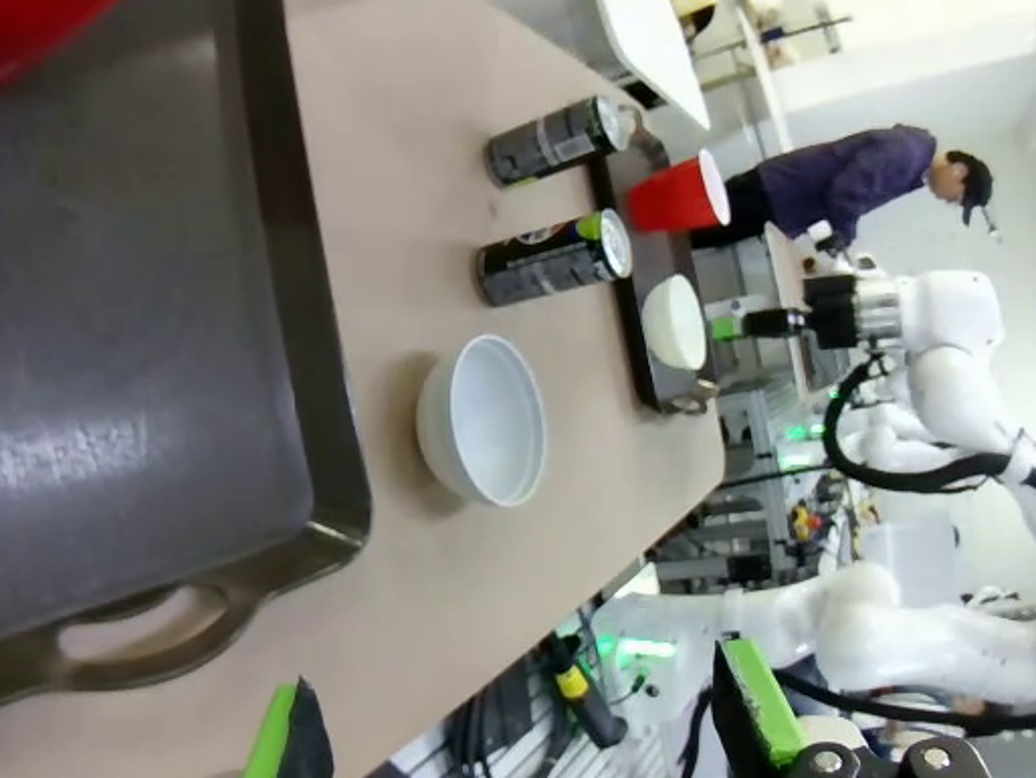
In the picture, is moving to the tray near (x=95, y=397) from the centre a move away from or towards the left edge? towards
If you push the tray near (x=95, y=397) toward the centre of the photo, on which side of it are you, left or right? left
